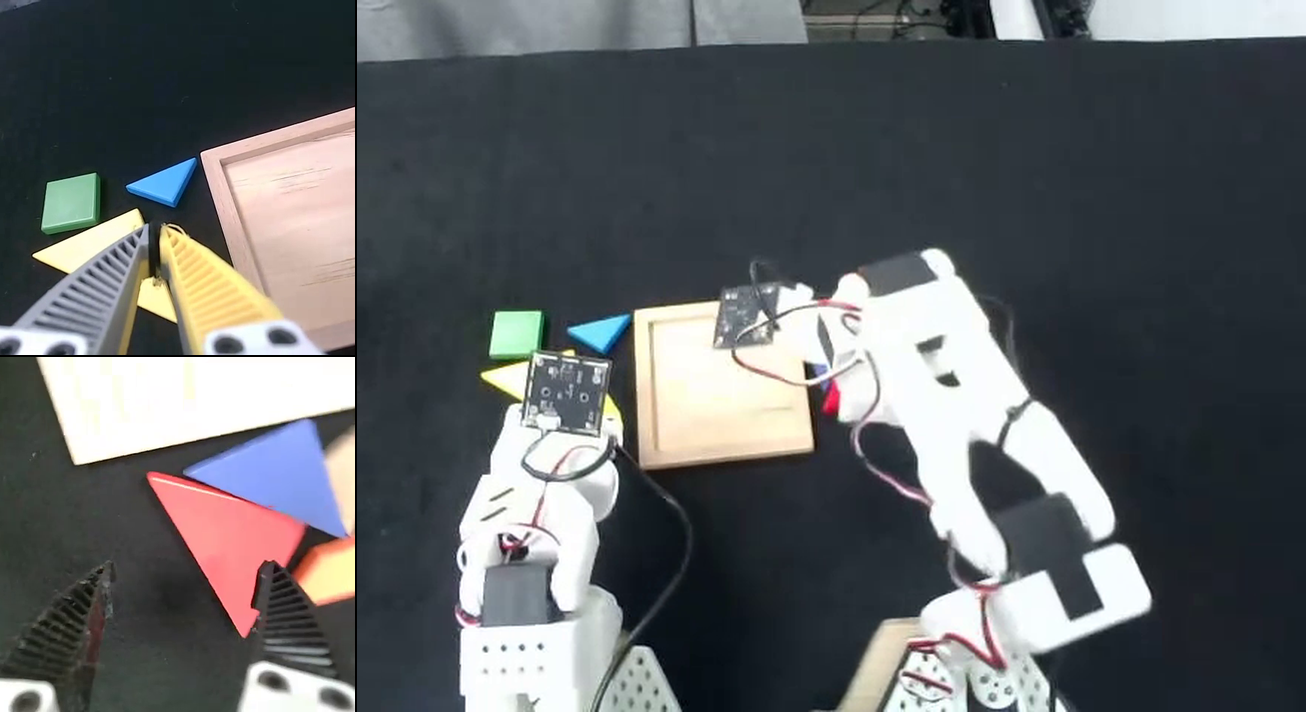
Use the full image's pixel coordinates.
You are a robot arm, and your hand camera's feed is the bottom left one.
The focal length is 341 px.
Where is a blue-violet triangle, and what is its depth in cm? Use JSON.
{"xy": [276, 472], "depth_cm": 13.5}
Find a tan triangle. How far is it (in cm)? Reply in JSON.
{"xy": [351, 464], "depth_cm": 13.5}
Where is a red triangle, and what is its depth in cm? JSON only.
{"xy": [238, 540], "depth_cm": 15.2}
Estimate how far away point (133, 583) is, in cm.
17.1
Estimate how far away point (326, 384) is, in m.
0.125
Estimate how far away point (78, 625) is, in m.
0.096
